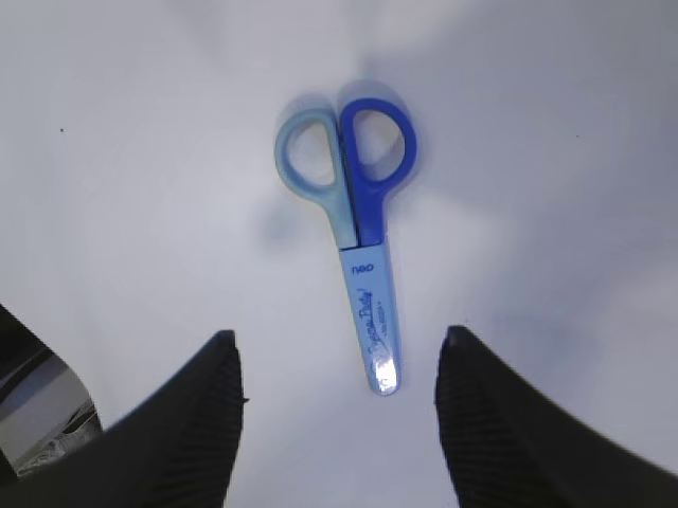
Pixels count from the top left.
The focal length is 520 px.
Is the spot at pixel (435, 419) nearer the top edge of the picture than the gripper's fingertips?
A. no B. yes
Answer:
A
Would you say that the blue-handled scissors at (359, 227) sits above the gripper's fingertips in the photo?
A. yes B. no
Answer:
A
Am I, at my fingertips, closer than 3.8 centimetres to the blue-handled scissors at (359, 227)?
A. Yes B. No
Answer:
B
